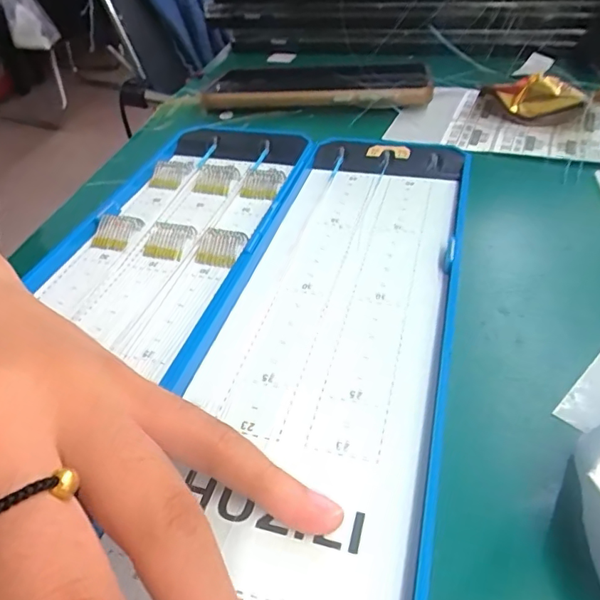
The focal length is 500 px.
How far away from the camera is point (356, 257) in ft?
0.734

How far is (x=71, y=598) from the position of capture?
0.277 ft

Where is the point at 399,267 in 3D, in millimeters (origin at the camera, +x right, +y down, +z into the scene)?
(43, -14, 216)

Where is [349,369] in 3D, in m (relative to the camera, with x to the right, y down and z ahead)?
(0.017, 0.024, 0.172)

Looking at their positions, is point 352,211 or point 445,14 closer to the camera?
point 352,211

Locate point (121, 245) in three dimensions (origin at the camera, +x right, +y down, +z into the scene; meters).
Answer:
(-0.084, -0.026, 0.238)

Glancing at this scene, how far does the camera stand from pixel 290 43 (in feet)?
1.586

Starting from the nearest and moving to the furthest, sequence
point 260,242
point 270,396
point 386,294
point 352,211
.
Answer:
1. point 270,396
2. point 386,294
3. point 260,242
4. point 352,211

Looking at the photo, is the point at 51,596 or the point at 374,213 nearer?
the point at 51,596

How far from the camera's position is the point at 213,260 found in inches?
8.82

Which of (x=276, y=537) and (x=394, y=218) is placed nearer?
(x=276, y=537)

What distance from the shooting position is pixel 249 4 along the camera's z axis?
472 mm

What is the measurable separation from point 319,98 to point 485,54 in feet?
0.713

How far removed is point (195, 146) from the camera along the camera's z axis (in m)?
0.307

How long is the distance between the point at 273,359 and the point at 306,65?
0.402 meters

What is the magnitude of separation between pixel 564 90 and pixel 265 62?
0.946 ft

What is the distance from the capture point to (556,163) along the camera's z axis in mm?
289

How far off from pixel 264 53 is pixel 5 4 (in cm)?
223.9

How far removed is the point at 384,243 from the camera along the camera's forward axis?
231mm

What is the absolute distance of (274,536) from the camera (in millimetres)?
132

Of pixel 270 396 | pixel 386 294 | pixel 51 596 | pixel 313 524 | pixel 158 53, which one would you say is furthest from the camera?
pixel 158 53

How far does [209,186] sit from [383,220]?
9.8 centimetres

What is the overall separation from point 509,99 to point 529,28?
17.5 cm
